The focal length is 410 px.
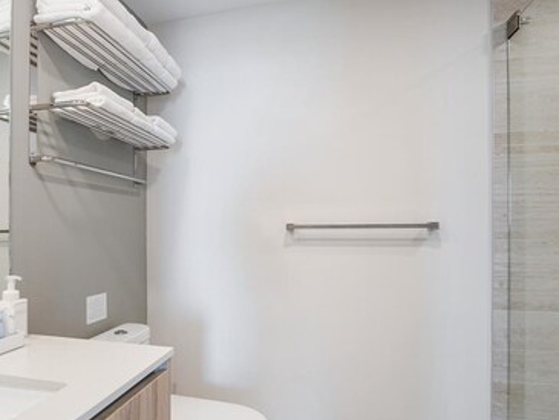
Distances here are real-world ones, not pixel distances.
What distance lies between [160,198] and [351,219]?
980 mm

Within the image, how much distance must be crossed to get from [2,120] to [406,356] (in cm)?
188

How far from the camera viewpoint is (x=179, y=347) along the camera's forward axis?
2.07 m

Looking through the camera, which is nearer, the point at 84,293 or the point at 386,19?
the point at 84,293

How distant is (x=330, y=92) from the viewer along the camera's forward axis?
6.72ft

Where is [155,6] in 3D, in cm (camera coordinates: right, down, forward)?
(-63, -100, 203)

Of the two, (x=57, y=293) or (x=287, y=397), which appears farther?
(x=287, y=397)

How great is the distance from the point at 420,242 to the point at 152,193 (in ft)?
4.38

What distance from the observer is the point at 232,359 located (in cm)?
202

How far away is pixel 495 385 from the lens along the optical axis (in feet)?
6.20

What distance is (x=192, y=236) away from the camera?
2.10 meters

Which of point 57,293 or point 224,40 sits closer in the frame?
point 57,293

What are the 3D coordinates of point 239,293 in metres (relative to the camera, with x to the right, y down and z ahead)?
(-0.21, 0.43, 2.04)

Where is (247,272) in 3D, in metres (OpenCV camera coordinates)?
(-0.18, 0.32, 2.04)

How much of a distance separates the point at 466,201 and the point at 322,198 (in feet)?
1.98

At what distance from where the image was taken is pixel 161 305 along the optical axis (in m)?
2.10

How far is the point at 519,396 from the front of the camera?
1.85 meters

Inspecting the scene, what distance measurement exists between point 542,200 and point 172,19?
1889mm

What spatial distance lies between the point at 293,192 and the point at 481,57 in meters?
0.97

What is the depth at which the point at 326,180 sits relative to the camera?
79.7 inches

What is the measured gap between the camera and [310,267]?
2.01 metres
